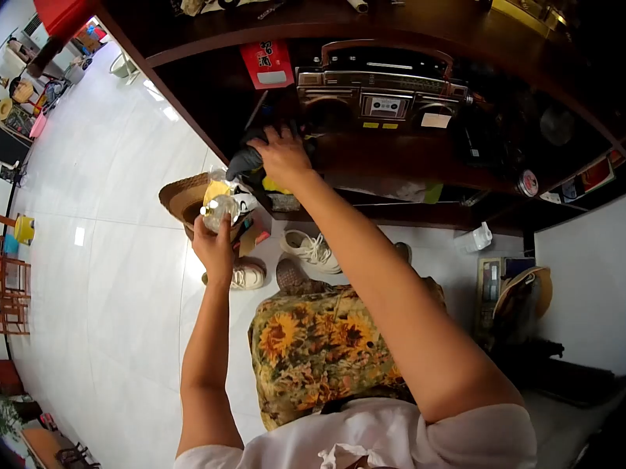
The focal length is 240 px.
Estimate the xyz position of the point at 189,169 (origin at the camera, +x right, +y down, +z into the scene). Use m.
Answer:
(-0.621, -0.324, 1.065)

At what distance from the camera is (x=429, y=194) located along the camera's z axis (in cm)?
67.6

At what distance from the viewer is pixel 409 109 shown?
0.385 m

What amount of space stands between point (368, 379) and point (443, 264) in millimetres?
692

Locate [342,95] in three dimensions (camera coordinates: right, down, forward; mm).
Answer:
(56, -245, 371)

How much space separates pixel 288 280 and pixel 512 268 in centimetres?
93.3

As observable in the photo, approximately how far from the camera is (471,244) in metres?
0.753

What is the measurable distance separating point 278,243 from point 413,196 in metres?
0.531

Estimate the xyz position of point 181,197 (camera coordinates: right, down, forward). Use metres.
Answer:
(-0.429, -0.118, 0.697)

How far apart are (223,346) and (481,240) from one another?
844 mm

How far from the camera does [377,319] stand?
28.0 cm

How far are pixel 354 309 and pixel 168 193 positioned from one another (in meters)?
0.667

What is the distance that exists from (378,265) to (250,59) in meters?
0.503

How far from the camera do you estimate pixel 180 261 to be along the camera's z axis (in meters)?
0.988

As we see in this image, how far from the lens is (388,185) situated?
66.0cm

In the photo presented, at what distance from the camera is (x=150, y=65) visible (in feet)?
0.606

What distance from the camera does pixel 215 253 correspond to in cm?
39.9

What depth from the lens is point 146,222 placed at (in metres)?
1.033
